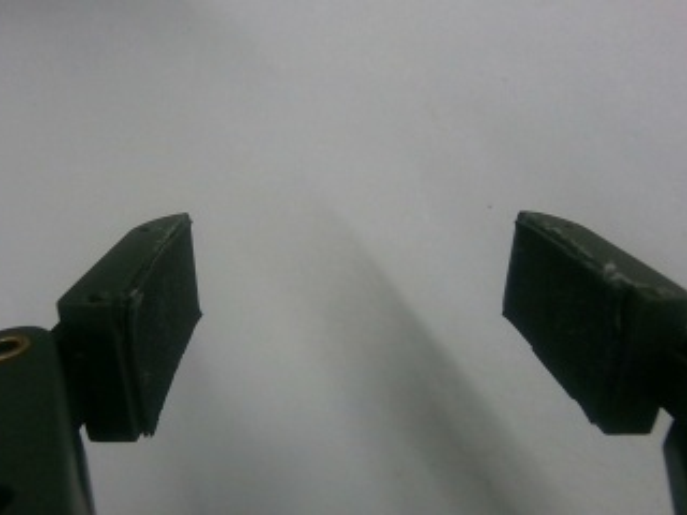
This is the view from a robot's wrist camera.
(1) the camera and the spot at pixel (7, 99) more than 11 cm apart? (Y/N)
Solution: Y
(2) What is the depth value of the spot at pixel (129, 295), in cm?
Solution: The camera is separated from the spot at pixel (129, 295) by 7.1 cm.
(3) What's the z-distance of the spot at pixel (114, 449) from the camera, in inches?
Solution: The camera sees the spot at pixel (114, 449) at a depth of 5.3 in.
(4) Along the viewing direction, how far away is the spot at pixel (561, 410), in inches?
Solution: In camera coordinates, the spot at pixel (561, 410) has a depth of 5.1 in.
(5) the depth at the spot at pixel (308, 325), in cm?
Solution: From the viewpoint of this photo, the spot at pixel (308, 325) is 14.8 cm away.
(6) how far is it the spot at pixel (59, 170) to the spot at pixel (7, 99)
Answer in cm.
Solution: Going straight from the spot at pixel (59, 170) to the spot at pixel (7, 99) covers 6.3 cm.
